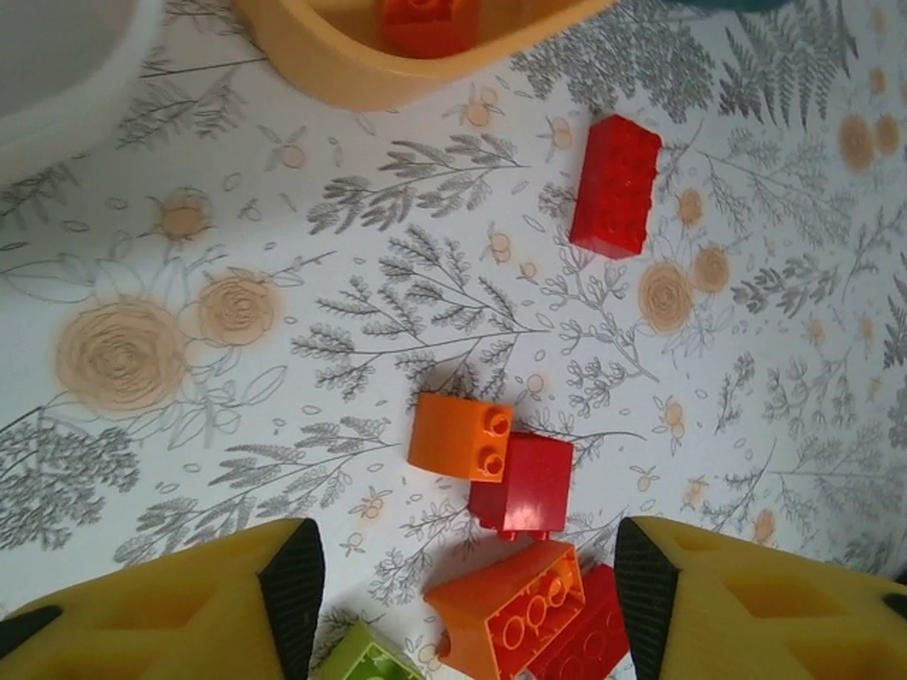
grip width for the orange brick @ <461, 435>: 1.6 inches
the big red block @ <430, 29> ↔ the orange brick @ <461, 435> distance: 6.3 inches
